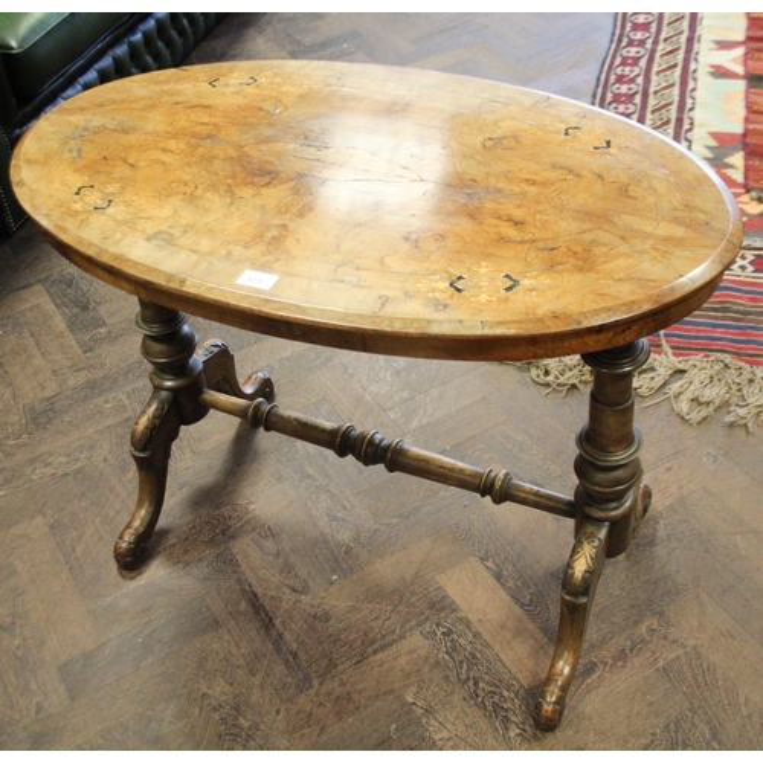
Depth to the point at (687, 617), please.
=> 6.2 ft.
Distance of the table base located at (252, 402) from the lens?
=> 6.5 ft from the camera.
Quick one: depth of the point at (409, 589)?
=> 6.4 ft from the camera.
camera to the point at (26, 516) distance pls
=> Somewhere near 6.9 ft.
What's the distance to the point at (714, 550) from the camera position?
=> 6.5 ft.
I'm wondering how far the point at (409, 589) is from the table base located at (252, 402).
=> Somewhere around 1.1 ft.
